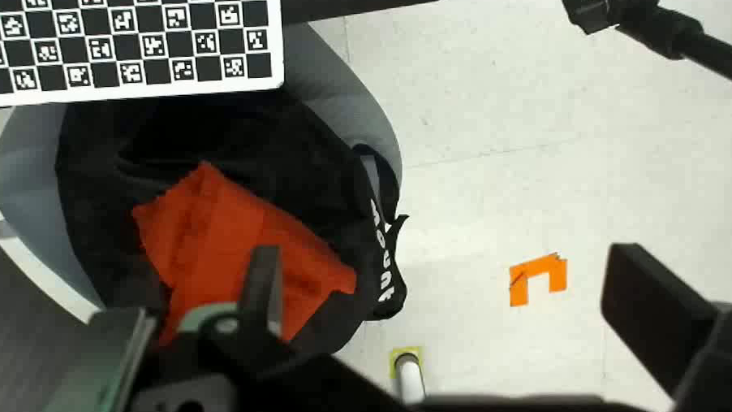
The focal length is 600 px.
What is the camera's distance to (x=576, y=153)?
4.867ft

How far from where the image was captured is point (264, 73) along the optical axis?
0.504 metres

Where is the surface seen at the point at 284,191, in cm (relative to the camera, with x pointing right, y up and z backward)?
(-9.7, 1.7, -70.0)

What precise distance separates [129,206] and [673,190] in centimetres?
140.1

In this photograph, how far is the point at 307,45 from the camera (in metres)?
0.768

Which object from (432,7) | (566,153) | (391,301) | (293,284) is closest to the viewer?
(293,284)

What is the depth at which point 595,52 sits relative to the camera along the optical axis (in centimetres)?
139.7

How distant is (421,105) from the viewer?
4.506 feet

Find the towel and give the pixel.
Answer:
(226, 236)

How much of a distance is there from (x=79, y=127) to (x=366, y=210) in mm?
341

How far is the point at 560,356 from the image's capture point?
5.579ft

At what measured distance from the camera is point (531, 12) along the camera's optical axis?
133.6cm

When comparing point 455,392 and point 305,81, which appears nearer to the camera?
point 305,81

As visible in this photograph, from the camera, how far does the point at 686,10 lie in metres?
1.386

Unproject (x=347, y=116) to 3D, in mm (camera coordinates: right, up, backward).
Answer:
(-25, 119, -791)

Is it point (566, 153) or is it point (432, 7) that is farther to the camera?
point (566, 153)

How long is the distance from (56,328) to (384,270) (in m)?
0.421

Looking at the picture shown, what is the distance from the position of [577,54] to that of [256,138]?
3.163 feet
